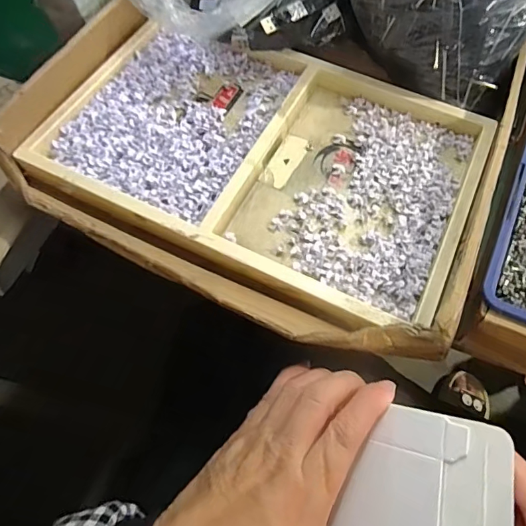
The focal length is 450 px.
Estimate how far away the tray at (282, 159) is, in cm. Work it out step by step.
Edges: (31, 131), (450, 275)
Physical size ≈ 35.3 cm
Size in pixels = sqrt((450 - 31)^2 + (275 - 131)^2) = 443 px
Distance from the camera = focal length * physical size / size in pixels = 450 * 35.3 / 443 = 35.9 cm
